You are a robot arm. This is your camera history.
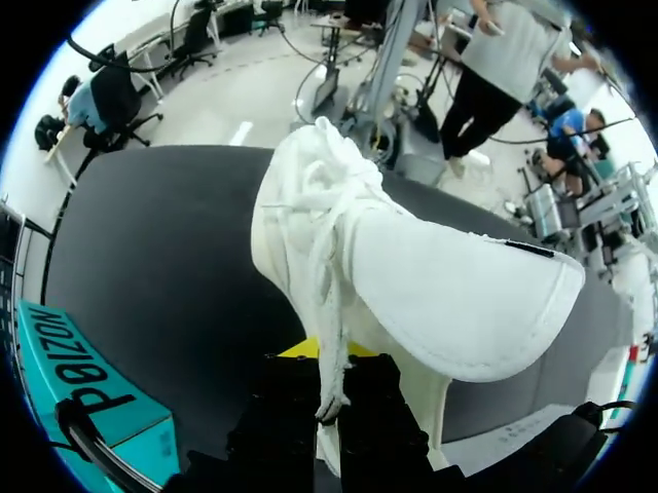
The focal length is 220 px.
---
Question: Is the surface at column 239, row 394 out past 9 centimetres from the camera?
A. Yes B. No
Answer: A

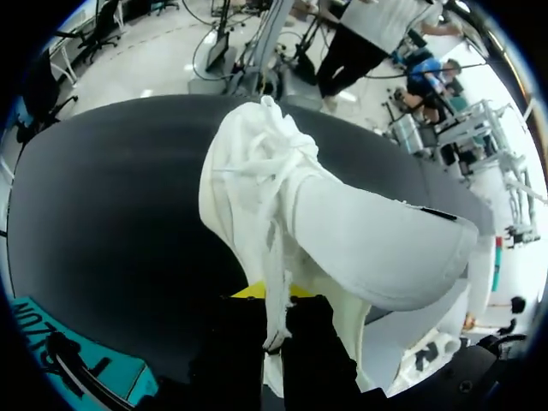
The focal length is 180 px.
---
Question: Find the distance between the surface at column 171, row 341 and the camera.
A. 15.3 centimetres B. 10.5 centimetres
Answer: A

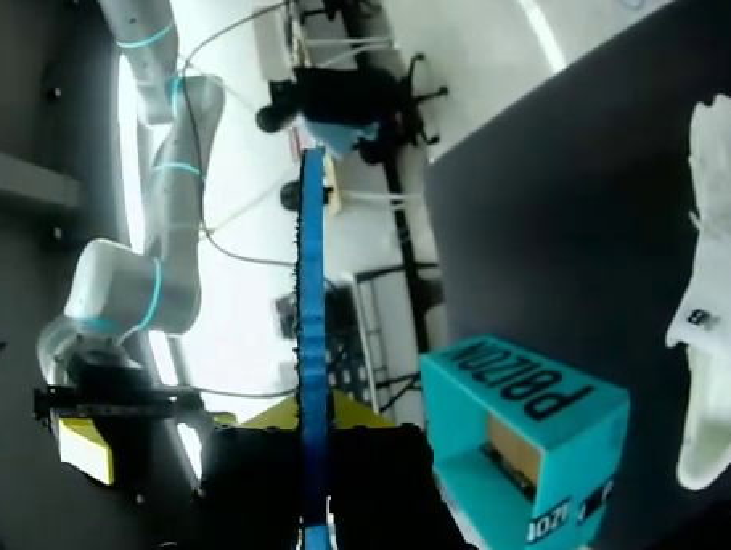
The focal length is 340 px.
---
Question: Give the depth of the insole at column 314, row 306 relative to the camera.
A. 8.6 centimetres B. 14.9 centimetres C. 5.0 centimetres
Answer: A

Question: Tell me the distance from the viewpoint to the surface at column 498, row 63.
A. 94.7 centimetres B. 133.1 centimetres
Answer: B

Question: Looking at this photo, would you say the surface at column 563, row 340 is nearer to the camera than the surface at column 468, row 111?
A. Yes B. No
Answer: A

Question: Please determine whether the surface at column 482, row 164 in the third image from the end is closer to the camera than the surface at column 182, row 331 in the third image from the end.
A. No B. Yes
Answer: A

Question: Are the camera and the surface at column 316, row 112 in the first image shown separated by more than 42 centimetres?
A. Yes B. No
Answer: A

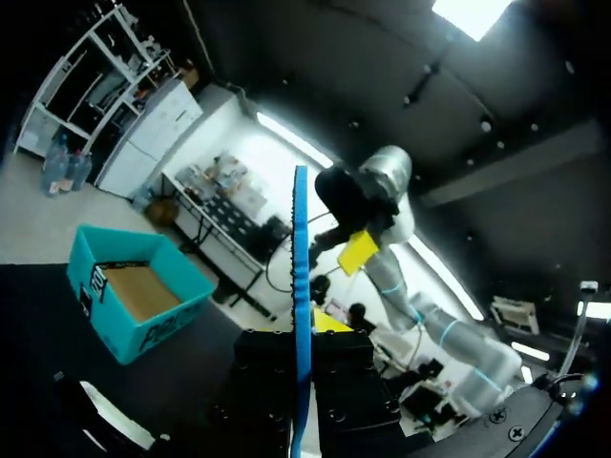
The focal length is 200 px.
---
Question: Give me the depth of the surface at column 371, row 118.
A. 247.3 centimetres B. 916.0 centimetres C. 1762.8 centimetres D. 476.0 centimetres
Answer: A

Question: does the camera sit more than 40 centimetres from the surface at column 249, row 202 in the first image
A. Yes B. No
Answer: B

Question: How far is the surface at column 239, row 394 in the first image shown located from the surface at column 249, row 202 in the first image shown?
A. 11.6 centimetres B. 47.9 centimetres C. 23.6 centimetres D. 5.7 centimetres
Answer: C

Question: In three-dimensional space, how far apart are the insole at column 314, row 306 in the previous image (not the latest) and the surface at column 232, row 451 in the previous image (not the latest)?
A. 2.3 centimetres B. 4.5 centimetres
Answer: B

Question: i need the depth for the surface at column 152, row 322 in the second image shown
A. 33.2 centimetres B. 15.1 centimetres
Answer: B

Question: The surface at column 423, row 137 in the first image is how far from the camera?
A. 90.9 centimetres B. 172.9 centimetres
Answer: A

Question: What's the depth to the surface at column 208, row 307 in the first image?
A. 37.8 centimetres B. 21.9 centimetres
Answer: B

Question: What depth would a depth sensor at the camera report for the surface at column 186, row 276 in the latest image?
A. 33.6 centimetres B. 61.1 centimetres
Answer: B

